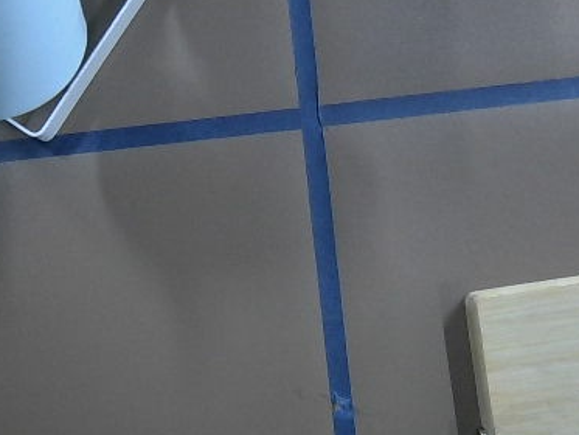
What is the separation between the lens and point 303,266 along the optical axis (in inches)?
13.28

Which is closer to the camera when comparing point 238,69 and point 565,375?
point 565,375

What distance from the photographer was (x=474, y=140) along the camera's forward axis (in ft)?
1.12

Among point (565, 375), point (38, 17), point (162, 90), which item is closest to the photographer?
point (38, 17)

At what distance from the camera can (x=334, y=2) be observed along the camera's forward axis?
0.35m

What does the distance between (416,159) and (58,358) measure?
0.19m

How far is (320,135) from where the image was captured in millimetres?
342

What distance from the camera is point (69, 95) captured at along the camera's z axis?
337mm

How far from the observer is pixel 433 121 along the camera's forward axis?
0.34 metres

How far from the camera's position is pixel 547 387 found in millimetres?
319

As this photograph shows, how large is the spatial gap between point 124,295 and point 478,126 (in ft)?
0.60

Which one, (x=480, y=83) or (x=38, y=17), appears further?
(x=480, y=83)

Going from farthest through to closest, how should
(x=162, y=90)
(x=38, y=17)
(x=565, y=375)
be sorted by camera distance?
(x=162, y=90) → (x=565, y=375) → (x=38, y=17)

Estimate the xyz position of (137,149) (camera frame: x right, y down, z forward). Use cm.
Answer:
(-7.1, -3.1, 34.1)

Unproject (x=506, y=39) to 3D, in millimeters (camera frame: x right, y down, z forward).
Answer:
(101, -82, 346)

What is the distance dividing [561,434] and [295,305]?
0.13 m

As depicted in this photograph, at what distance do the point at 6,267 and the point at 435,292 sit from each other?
20.1 centimetres

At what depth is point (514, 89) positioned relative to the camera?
1.130 feet

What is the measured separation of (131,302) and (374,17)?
175mm

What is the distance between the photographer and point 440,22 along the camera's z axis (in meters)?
0.35

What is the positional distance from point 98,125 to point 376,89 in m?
0.13

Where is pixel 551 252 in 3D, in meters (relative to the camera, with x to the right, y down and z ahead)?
(0.122, 0.016, 0.338)
